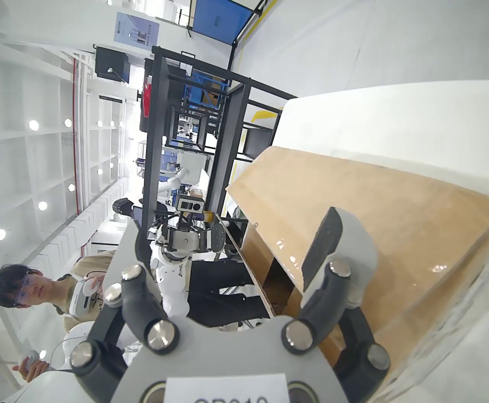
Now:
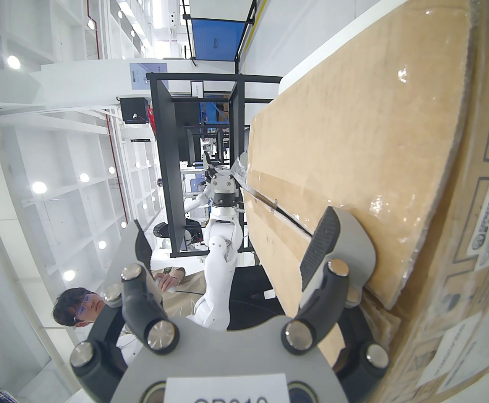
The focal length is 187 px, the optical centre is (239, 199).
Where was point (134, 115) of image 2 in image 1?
[109, 69]
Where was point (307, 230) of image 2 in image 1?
hidden
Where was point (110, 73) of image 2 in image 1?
[92, 16]
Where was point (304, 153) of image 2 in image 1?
hidden
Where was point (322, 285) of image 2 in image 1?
on the gripper
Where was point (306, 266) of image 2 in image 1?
on the gripper
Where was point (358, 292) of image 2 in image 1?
on the gripper
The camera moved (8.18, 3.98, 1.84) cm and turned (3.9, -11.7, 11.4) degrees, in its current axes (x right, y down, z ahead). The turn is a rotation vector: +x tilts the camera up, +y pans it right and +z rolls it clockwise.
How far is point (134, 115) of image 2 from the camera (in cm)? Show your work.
In image 1: (109, 69)
Lens distortion: too large to triangulate
Depth by eye ≈ 279.5 cm
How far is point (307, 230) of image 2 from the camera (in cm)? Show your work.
In image 1: hidden, so can't triangulate
Depth by eye ≈ 14.4 cm
